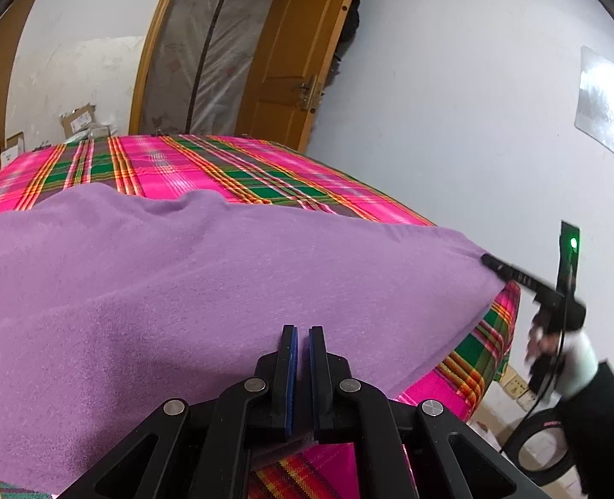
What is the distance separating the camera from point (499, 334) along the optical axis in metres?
0.195

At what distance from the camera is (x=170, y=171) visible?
31.7 cm

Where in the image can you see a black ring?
[537, 454]

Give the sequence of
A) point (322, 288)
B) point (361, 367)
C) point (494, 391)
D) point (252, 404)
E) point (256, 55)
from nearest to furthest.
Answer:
point (252, 404), point (361, 367), point (322, 288), point (494, 391), point (256, 55)

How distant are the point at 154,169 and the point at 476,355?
1.392ft

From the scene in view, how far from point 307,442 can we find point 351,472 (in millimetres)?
24

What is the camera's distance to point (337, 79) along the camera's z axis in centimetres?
124.7

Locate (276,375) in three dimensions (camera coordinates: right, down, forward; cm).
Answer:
(-1.0, 4.3, 8.1)

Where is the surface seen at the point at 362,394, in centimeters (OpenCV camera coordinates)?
(1.7, 4.4, 7.0)

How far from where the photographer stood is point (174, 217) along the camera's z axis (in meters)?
0.183

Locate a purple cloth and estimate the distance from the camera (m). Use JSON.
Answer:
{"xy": [180, 292], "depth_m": 0.124}

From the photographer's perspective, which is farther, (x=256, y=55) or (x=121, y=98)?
(x=256, y=55)

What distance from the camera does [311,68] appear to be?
3.377 feet

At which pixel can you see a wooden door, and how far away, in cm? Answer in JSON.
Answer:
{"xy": [290, 58], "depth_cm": 117.3}

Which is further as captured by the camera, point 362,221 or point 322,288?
point 362,221

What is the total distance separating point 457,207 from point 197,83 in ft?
6.114

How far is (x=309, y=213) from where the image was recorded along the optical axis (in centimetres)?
24.6

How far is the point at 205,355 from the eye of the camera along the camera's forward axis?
100mm

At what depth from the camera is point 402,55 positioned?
90.9cm

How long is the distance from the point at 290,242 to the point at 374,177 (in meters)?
1.067
